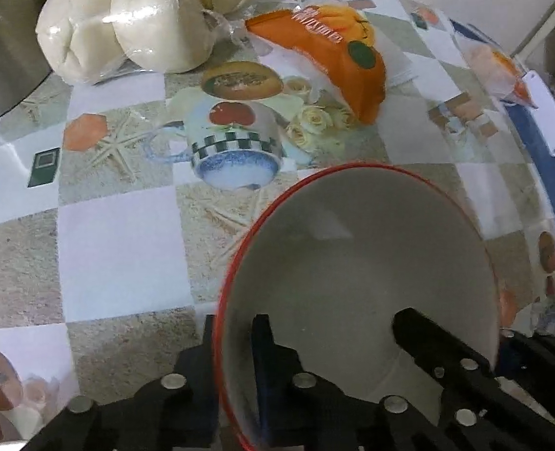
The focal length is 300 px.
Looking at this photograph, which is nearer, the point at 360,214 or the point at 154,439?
the point at 154,439

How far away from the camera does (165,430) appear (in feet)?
0.188

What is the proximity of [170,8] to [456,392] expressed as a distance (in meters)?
0.207

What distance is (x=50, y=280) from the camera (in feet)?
0.380

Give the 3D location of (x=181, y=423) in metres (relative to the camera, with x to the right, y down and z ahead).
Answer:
(-0.023, 0.050, 0.060)

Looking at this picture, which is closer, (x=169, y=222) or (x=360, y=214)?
(x=360, y=214)

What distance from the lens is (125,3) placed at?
0.370 feet

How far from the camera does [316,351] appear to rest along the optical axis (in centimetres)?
12.9

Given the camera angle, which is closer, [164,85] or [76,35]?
[76,35]

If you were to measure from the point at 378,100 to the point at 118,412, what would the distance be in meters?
0.207

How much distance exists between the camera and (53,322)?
11.0 centimetres

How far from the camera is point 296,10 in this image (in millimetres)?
166

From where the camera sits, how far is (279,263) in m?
0.120

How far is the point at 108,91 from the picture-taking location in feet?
0.517

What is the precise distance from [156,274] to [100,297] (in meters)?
0.030

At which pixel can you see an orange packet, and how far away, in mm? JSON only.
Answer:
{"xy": [342, 53], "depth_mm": 158}

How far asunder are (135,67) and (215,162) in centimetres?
9.1

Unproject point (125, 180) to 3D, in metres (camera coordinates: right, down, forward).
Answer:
(-0.078, -0.025, 0.141)
